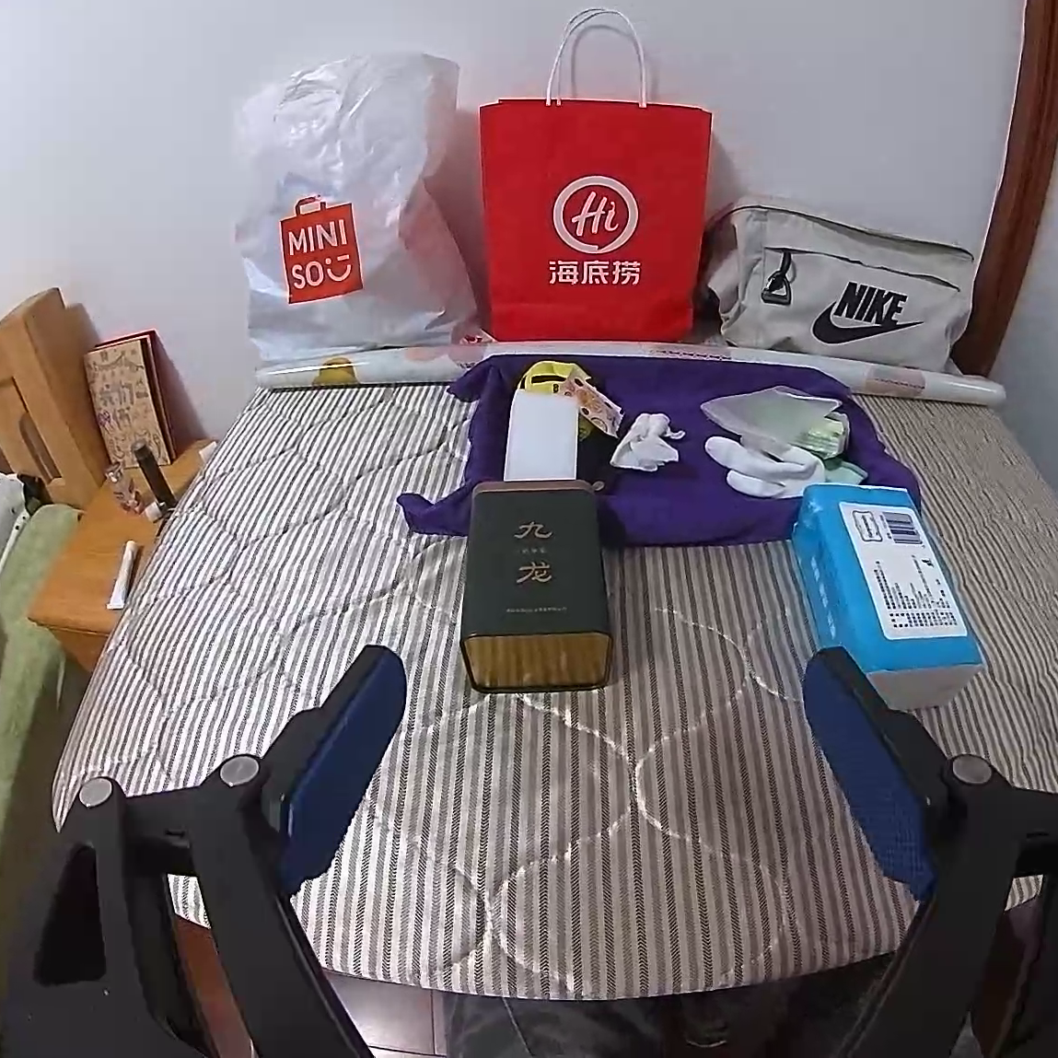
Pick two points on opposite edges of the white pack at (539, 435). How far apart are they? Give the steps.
True span ≈ 5.2 cm
Opposite edges: (507, 434), (577, 437)
Span in the image = √((577 − 507)² + (437 − 434)²) = 70 px
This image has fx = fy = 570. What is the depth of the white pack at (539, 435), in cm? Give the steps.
Depth = focal length × true span ÷ span in the image = 570 × 5.2 ÷ 70 = 42.3 cm
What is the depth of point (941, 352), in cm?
59.6
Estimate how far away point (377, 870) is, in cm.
23.4
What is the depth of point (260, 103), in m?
0.38
